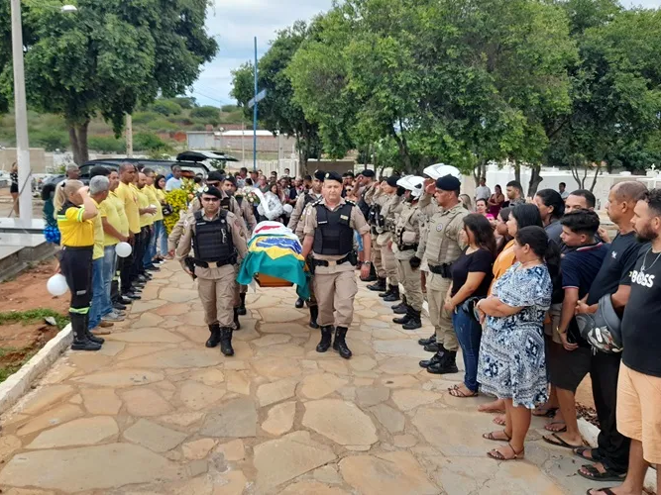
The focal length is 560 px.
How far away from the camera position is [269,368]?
17.6 ft

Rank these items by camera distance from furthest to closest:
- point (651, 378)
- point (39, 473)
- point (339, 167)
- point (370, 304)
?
point (339, 167), point (370, 304), point (39, 473), point (651, 378)

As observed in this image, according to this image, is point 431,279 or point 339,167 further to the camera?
point 339,167

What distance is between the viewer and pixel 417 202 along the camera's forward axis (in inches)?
265

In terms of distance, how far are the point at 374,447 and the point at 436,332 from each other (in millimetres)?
1725

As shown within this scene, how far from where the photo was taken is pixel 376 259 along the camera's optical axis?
340 inches

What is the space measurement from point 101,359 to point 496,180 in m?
25.7

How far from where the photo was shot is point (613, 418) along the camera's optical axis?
356 centimetres

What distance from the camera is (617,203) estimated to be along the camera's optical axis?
358 cm

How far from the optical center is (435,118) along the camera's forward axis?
11.4 meters

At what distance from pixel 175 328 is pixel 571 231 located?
4.49 m

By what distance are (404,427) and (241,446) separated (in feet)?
4.09

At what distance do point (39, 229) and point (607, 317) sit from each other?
1007 centimetres

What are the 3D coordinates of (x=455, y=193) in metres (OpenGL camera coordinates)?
(1.16, 0.50, -5.17)

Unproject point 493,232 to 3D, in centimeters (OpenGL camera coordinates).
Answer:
(127, 12, -437)

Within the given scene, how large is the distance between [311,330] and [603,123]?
11.4 m

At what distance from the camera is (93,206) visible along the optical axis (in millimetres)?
5206

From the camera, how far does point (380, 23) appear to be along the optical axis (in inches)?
482

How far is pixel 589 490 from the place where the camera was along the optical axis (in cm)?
342

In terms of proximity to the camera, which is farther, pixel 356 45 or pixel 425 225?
pixel 356 45

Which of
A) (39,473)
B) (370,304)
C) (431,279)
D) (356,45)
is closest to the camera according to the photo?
(39,473)

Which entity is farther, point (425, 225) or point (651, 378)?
point (425, 225)

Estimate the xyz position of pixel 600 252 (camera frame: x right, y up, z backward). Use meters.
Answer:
(1.82, -0.04, -3.76)
